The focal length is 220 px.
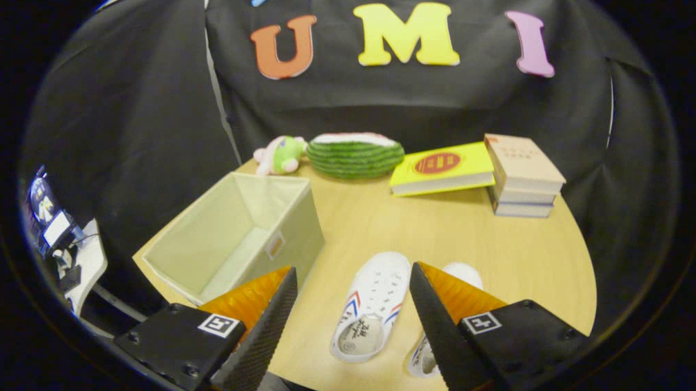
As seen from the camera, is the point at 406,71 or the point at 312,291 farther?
the point at 406,71

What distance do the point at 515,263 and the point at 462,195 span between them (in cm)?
26.5

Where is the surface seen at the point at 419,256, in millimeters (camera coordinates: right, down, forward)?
(134, 135, 393)

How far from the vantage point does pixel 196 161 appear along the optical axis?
92.3 cm

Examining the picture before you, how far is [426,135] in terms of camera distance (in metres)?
0.750

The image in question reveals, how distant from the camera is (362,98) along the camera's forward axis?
2.404ft

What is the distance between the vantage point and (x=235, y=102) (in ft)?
2.992

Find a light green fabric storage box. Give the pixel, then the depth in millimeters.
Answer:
[236,236], 458 millimeters

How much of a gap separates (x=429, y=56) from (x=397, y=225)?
633mm

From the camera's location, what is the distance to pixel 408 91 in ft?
2.193

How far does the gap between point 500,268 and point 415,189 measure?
312mm

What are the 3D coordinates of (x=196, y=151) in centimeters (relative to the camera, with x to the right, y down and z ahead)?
(-76.8, -23.5, 90.4)

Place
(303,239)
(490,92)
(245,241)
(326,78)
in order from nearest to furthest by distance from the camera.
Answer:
(303,239)
(245,241)
(490,92)
(326,78)

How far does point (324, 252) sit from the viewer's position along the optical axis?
0.444 meters

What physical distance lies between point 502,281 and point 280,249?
1.222 feet

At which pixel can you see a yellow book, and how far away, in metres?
[441,167], 0.542 metres

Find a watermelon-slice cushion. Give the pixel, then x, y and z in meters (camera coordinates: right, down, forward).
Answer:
(355,153), at (0.021, -0.128, 0.587)

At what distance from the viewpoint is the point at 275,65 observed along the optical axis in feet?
2.395

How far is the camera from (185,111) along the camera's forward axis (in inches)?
30.19

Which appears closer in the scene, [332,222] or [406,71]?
[332,222]

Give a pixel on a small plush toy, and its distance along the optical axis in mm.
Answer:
(280, 154), 678 mm
